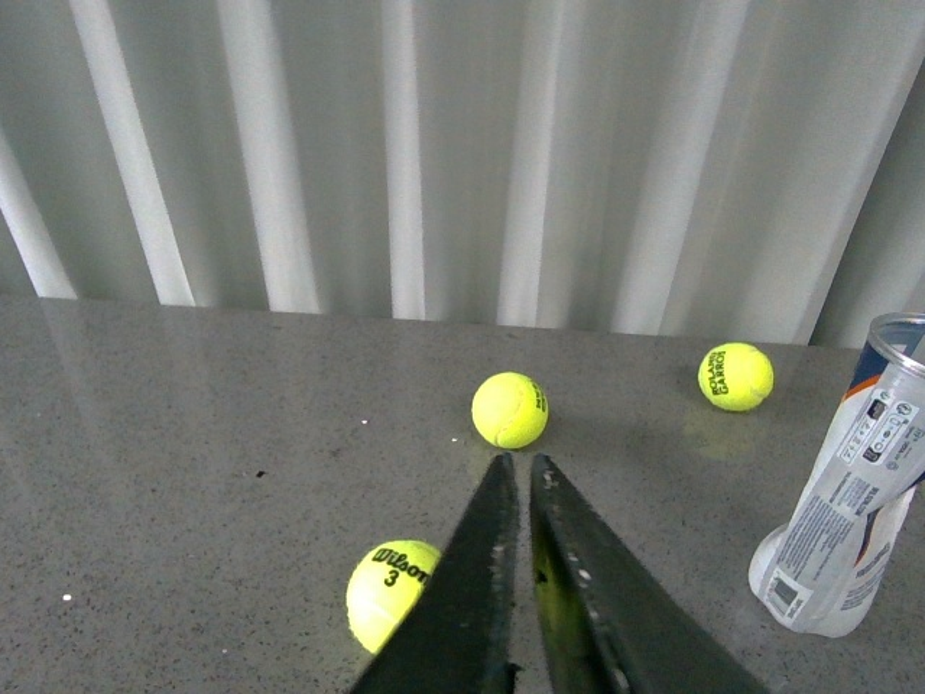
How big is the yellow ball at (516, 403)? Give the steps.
Real size ≈ 6.6 cm
Edge pixels: (484, 436), (537, 383)
Size in the image = √((537 − 484)² + (436 − 383)²) = 75 px
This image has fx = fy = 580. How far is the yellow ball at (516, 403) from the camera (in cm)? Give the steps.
Distance = focal length × real size / size in the image = 580 × 6.6 / 75 = 51.0 cm
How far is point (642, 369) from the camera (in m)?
0.657
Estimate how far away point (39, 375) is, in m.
0.593
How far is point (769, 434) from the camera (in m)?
0.567
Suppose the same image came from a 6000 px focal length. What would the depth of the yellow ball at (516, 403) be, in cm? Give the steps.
Distance = focal length × real size / size in the image = 6000 × 6.6 / 75 = 528.0 cm
